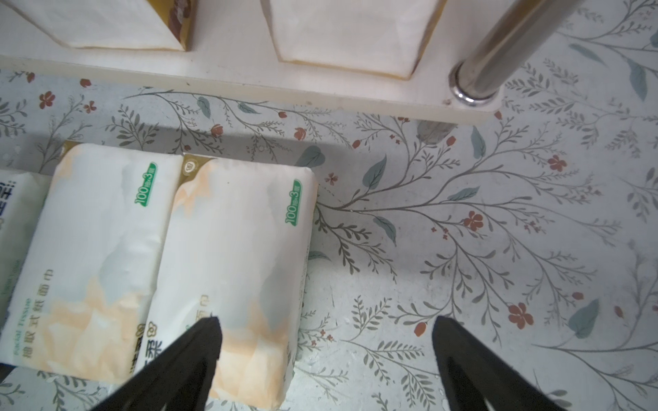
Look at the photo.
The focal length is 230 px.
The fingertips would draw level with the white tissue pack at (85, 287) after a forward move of 3.9 cm.
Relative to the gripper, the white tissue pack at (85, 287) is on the left.
